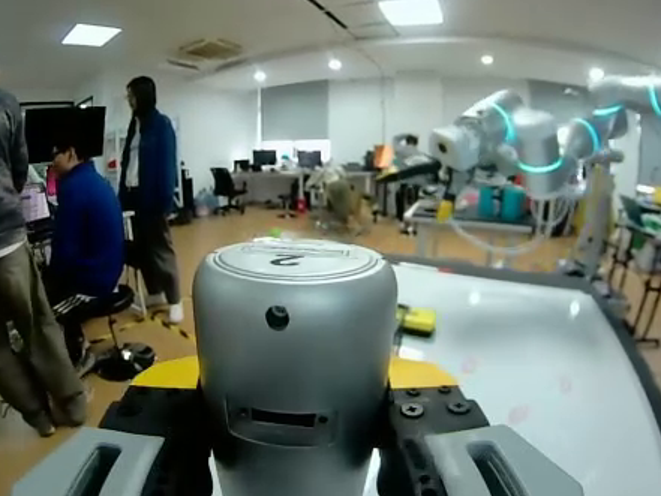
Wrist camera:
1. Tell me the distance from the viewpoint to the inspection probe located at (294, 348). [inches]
That's 2.5 in.
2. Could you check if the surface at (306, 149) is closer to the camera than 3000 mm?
No.
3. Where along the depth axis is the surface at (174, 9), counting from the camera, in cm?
It's roughly 221.4 cm from the lens.
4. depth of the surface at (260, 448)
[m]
Somewhere near 0.065 m.
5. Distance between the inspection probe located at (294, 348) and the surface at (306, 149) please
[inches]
220.3 in
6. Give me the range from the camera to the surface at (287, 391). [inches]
Roughly 2.5 in from the viewpoint.
